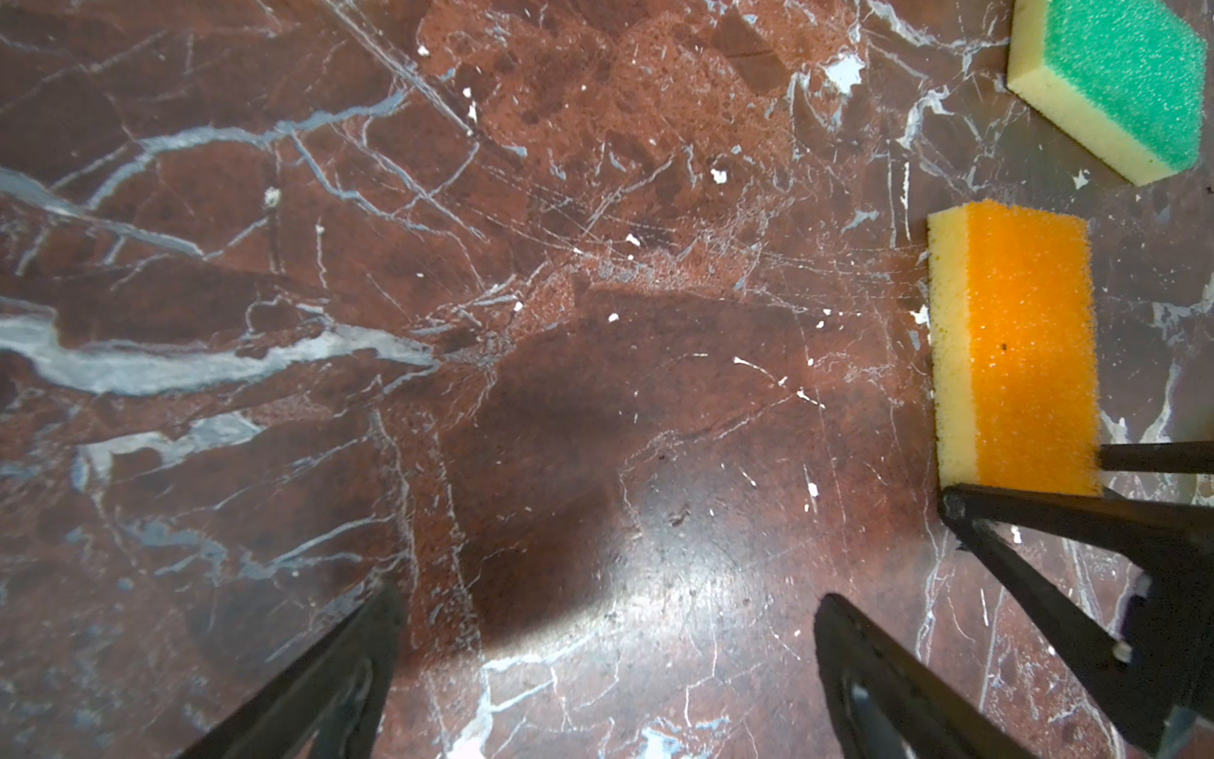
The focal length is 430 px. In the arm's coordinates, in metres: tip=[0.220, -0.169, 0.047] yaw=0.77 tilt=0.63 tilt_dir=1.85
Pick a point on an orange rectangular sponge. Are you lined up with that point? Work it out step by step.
Orange rectangular sponge: at (1013, 322)
Spot straight below the gripper: (564, 562)
Gap right in the image ≈ 0.179 m
Gap up in the image ≈ 0.076 m
Image right, in the arm's axes = (cos(yaw), sin(yaw)) = (cos(0.77), sin(0.77)) = (0.718, 0.696)
Image up, in the arm's axes = (-sin(yaw), cos(yaw)) = (-0.696, 0.718)
Move = gap right × image right + gap up × image up = 0.179 × (0.718, 0.696) + 0.076 × (-0.696, 0.718) = (0.076, 0.179) m
Goal = tip + move = (0.220, -0.169) + (0.076, 0.179) = (0.296, 0.010) m
Length of the move = √(0.076² + 0.179²) = 0.194 m
Lined up (within 0.02 m)? 0.194 ≥ 0.02, so no
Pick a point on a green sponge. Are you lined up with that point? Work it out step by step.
Green sponge: at (1106, 64)
Spot straight below the gripper: (564, 562)
Gap right in the image ≈ 0.250 m
Gap up in the image ≈ 0.192 m
Image right, in the arm's axes = (cos(yaw), sin(yaw)) = (cos(0.77), sin(0.77)) = (0.718, 0.696)
Image up, in the arm's axes = (-sin(yaw), cos(yaw)) = (-0.696, 0.718)
Move = gap right × image right + gap up × image up = 0.250 × (0.718, 0.696) + 0.192 × (-0.696, 0.718) = (0.046, 0.312) m
Goal = tip + move = (0.220, -0.169) + (0.046, 0.312) = (0.266, 0.143) m
Length of the move = √(0.046² + 0.312²) = 0.315 m
Lined up (within 0.02 m)? 0.315 ≥ 0.02, so no
